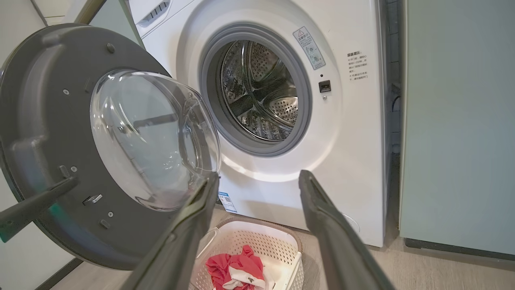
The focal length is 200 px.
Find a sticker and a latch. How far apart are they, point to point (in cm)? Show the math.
Sticker: at (309, 48), depth ≈ 37.8 cm
Latch: at (93, 198), depth ≈ 21.9 cm
Gap in the image plane ≈ 38.1 cm
Depth gap = 37.8 - 21.9 = 15.9 cm
Straight-line distance = √(gap in the image plane² + depth gap²) = √(38.1² + 15.9²) = 41.3 cm
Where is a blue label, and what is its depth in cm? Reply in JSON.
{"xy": [227, 201], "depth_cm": 81.8}
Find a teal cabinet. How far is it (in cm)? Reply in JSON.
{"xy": [458, 121], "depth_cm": 31.3}
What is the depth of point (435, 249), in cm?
51.0
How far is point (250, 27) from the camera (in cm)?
41.1
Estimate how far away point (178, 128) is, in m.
0.328
